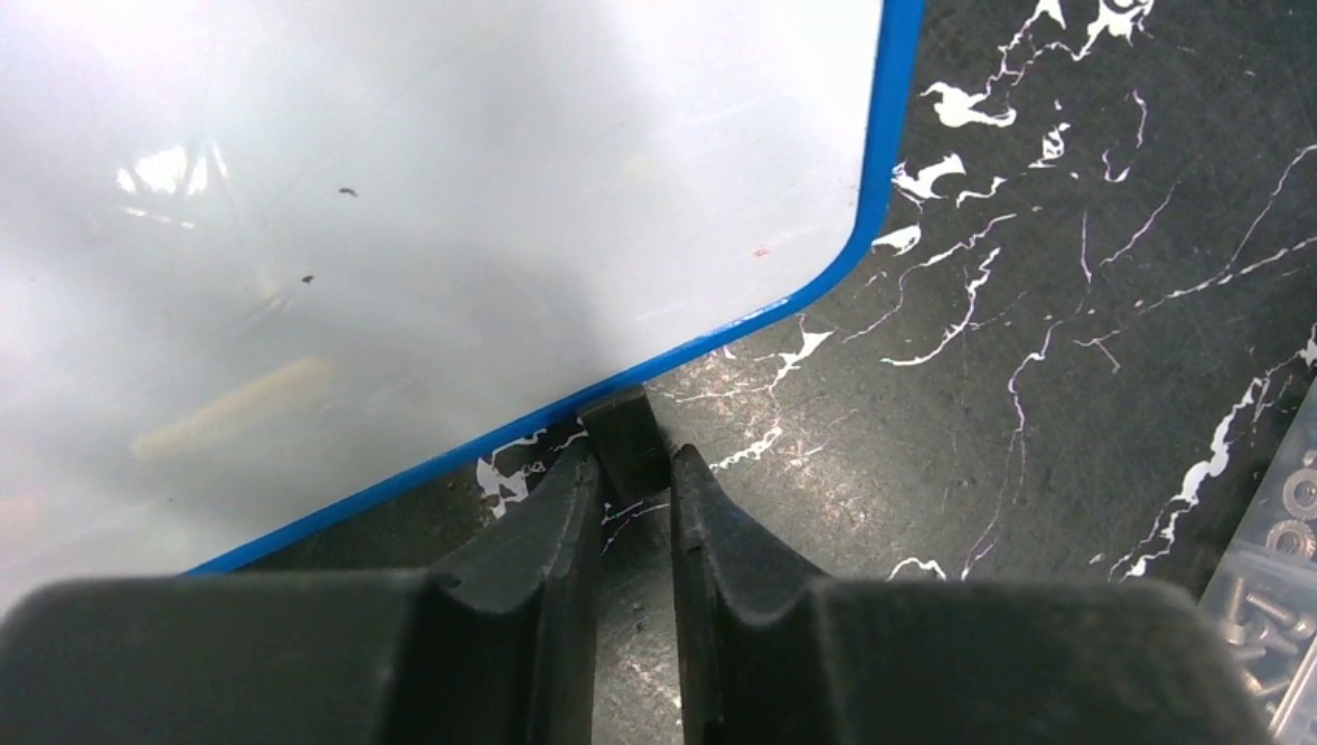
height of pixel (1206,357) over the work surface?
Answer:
0.000 metres.
